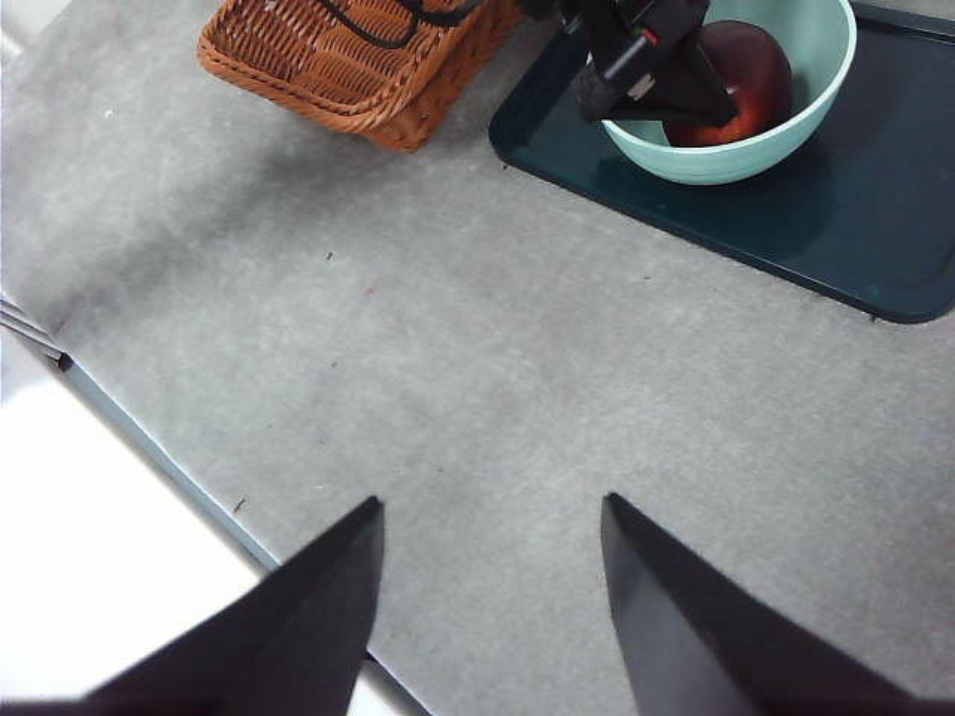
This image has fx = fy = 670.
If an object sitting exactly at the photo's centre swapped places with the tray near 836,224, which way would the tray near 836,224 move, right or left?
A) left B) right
A) left
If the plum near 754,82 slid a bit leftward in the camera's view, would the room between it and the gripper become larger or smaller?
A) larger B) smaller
B) smaller
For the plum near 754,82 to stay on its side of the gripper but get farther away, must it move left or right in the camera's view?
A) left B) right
B) right
